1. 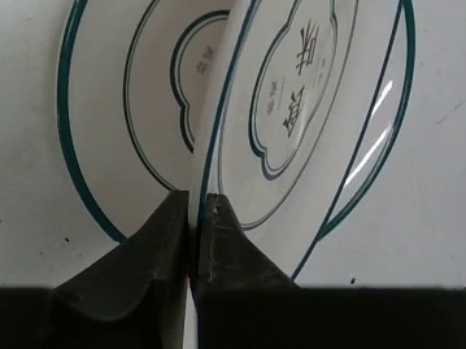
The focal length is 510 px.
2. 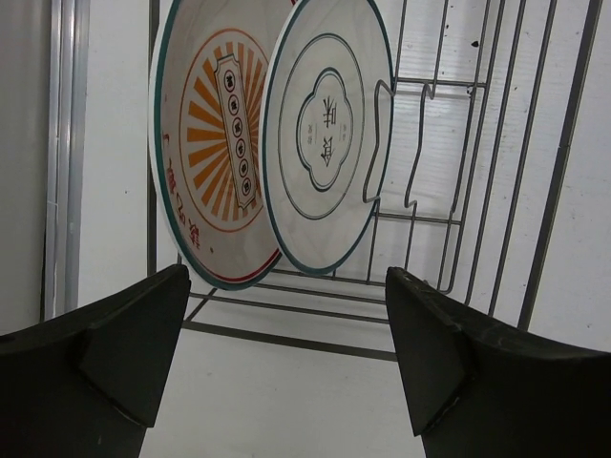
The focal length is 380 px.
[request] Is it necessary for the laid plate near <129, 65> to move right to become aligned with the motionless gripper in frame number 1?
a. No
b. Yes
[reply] b
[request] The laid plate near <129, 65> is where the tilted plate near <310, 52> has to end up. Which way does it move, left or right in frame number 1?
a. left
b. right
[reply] a
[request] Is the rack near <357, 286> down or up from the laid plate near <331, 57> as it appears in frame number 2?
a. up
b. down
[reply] b
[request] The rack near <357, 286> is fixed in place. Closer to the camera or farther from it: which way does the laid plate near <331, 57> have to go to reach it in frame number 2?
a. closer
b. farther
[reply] b
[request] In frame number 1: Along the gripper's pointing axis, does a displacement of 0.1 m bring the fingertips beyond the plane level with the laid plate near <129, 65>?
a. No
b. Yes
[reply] b
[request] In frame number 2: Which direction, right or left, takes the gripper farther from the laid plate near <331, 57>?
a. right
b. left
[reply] b
